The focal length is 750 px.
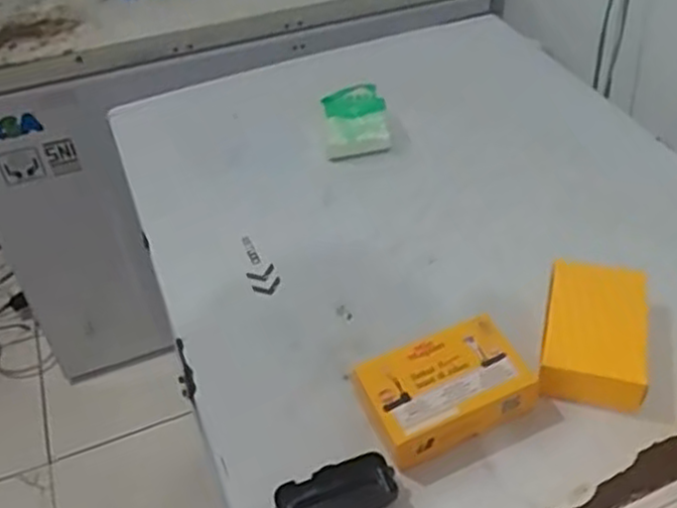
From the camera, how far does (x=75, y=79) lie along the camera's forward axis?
5.173 feet

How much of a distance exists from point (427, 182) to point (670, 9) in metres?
0.544

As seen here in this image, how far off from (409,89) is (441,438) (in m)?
0.586

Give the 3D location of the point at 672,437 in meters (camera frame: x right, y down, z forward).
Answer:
(0.332, 0.182, 0.737)

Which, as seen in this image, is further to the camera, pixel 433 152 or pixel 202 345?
pixel 433 152

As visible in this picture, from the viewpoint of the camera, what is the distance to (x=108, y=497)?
1.886 m

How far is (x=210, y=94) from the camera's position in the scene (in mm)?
1352

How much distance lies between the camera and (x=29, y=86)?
1559 mm

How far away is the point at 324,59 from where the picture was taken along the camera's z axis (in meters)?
1.360

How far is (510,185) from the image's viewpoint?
1116 mm

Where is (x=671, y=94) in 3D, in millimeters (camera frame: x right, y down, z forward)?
(588, -282, 1284)

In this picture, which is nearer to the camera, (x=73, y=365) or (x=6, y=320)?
(x=73, y=365)

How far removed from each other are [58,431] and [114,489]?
27.1 cm

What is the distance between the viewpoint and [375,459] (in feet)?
2.404

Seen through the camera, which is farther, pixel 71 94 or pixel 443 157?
pixel 71 94

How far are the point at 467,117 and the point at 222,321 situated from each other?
46.7 centimetres

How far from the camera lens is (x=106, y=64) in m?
1.585

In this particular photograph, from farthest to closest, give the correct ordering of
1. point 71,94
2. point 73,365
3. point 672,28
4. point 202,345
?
point 73,365, point 71,94, point 672,28, point 202,345

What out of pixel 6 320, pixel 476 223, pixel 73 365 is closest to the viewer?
pixel 476 223

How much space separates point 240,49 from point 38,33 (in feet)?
1.584

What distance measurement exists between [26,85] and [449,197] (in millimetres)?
963

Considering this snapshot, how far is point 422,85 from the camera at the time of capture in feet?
3.672

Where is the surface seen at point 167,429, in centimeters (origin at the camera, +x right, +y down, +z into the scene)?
(-42.9, 44.2, 195.4)
